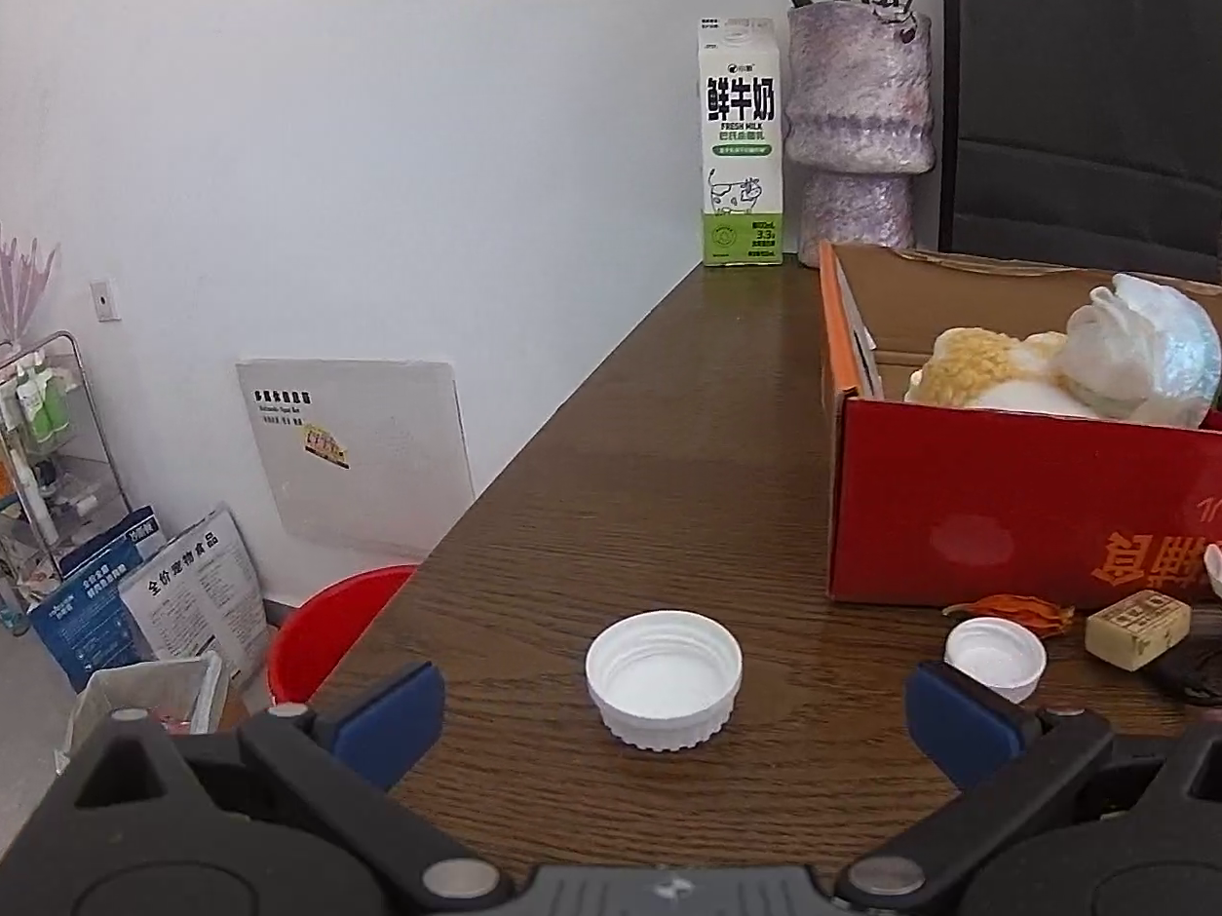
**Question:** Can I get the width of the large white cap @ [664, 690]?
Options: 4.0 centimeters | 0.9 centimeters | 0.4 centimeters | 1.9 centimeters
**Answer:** 4.0 centimeters

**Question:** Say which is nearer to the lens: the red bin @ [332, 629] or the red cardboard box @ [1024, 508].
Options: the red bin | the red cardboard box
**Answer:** the red cardboard box

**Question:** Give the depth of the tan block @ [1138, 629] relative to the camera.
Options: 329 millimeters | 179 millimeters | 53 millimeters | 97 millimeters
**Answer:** 179 millimeters

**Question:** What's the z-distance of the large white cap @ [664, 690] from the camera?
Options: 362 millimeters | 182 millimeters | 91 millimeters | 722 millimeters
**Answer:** 182 millimeters

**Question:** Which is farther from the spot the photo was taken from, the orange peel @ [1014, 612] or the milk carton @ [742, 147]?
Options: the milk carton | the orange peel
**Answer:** the milk carton

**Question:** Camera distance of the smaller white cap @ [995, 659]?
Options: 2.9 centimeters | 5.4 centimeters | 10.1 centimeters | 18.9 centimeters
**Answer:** 18.9 centimeters

